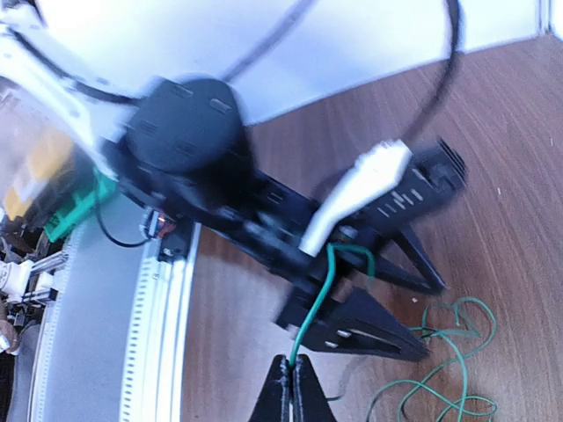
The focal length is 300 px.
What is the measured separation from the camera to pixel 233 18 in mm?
423

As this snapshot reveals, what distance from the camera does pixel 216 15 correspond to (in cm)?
41.6

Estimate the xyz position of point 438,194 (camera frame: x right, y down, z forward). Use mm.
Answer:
(67, -6, 119)

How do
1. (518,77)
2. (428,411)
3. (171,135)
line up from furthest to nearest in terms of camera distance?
(518,77)
(428,411)
(171,135)

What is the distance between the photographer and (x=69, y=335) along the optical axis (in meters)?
0.481

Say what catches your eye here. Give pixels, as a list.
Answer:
- green cable [313, 314]

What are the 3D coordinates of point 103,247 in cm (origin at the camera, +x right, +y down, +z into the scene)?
(-40.6, 8.5, 57.7)

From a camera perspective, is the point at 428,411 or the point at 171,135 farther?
the point at 428,411

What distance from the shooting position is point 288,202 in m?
0.197

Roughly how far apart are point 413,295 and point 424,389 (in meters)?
0.092

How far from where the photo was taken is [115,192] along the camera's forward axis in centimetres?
67.2

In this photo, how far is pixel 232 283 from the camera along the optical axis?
0.371 meters

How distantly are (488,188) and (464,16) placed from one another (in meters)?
0.356

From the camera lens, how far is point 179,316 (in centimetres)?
38.1

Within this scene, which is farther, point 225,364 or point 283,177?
point 283,177

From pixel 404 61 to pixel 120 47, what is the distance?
1.745 feet

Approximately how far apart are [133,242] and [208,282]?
0.775ft

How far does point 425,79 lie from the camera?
1.333ft
